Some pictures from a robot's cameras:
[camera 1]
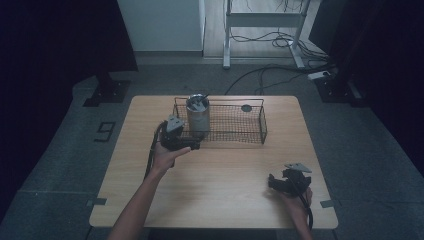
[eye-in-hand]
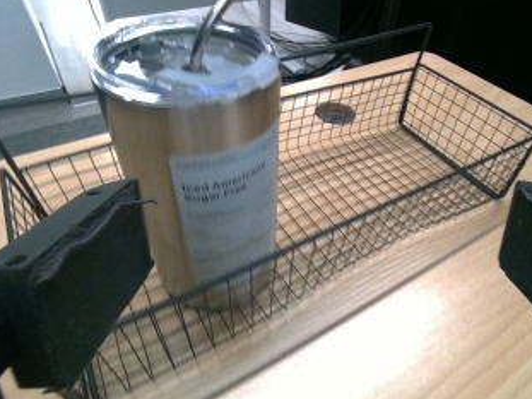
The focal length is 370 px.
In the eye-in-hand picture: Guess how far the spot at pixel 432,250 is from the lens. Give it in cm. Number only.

29.9

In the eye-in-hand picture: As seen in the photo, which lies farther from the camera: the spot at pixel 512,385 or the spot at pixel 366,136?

spot at pixel 366,136

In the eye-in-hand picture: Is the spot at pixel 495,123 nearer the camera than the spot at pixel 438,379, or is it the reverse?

spot at pixel 438,379

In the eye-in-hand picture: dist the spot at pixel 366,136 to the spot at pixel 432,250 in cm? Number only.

16.4

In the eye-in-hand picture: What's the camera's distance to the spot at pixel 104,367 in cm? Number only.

24.2

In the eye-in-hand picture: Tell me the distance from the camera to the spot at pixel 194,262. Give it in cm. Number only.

22.8

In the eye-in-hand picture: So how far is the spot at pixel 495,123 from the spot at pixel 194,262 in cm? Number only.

39.9

